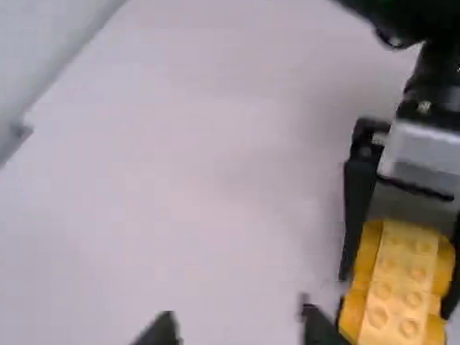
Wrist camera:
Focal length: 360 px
Give the straight-line distance between the yellow car and the tool tip.
[a] 0.074 m [b] 0.143 m [c] 0.020 m [d] 0.038 m
b
